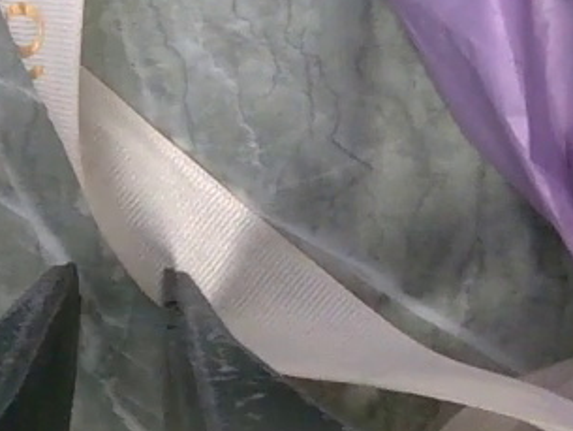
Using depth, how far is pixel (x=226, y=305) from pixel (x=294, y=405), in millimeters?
66 mm
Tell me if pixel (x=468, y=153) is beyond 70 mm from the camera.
yep
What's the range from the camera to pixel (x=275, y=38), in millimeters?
151 mm
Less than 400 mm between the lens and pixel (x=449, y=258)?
yep
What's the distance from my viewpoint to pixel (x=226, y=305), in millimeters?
151 mm
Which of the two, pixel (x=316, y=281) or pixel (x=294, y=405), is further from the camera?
pixel (x=316, y=281)
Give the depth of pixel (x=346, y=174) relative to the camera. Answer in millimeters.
155 mm
